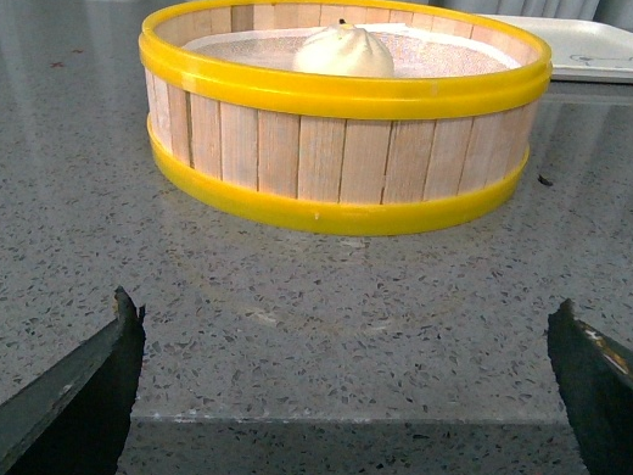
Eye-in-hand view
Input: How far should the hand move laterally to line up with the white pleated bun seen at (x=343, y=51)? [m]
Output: Best guess: 0.016 m right.
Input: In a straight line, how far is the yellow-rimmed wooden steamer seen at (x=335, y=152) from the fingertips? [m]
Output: About 0.104 m.
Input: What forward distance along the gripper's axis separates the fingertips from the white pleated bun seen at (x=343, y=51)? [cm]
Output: Roughly 19.0 cm.
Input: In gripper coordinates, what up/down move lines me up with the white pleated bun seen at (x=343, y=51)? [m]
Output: Move the gripper 0.021 m up.
